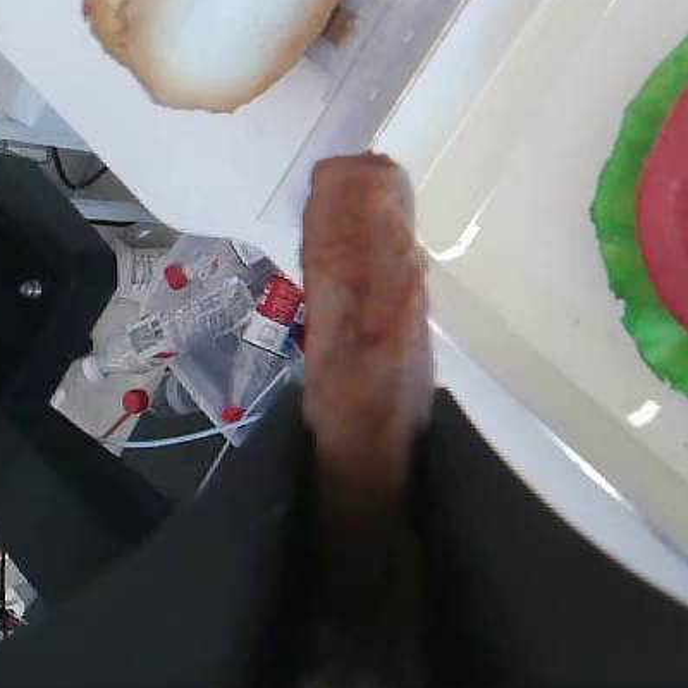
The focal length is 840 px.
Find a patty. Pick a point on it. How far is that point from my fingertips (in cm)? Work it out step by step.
Where the fingertips would meet: pixel (363, 501), depth ≈ 11.9 cm
Patty: pixel (363, 296), depth ≈ 10.2 cm
Forward = object depth − fingertip depth = 10.2 − 11.9 = -1.7 cm
Right of the fingertips ≈ 0.0 cm
Down from the fingertips ≈ -3.0 cm
Straight-line distance = √(forward² + right² + down²) = √((-1.7)² + 0.0² + (-3.0)²) = 3.4 cm
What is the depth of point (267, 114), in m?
0.34
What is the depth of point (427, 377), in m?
0.11
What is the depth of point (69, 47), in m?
0.41
